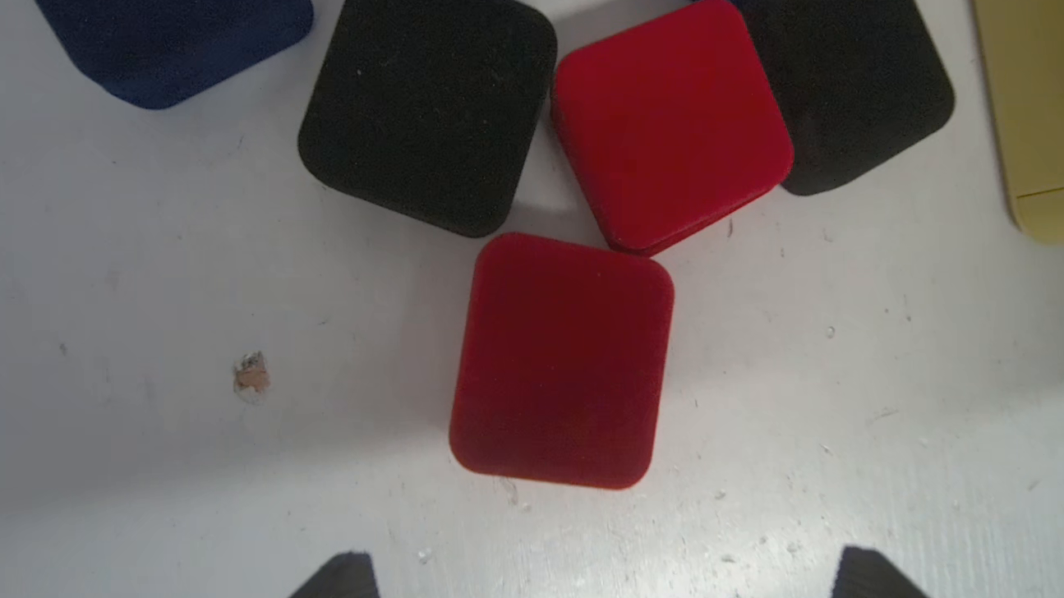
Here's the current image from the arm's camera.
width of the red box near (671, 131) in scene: 2.5 in
